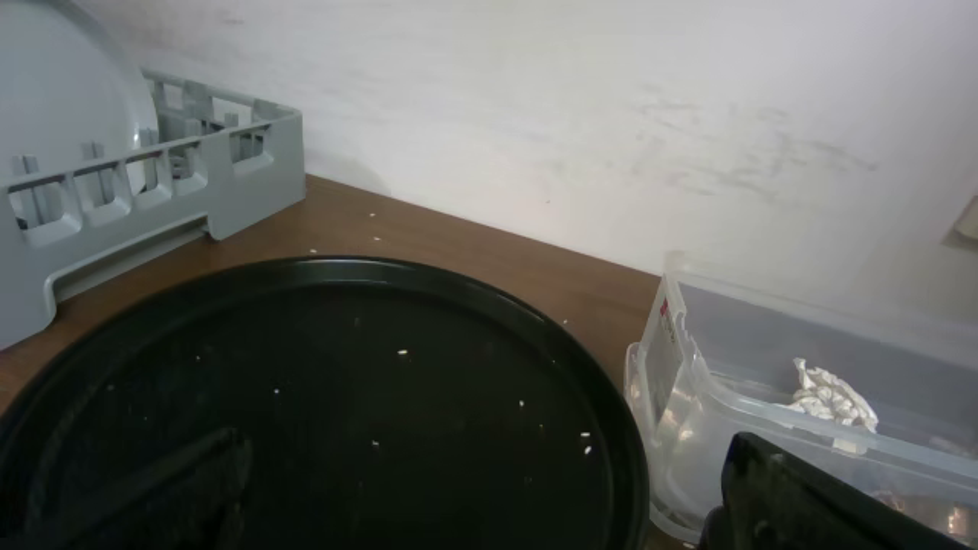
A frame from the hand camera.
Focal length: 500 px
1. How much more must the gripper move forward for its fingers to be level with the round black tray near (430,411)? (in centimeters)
Looks like 19.4 cm.
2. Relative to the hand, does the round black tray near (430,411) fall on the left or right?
Should be left.
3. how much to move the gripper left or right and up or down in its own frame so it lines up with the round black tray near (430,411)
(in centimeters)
The gripper should go 3.8 cm to the left and 15.3 cm down.
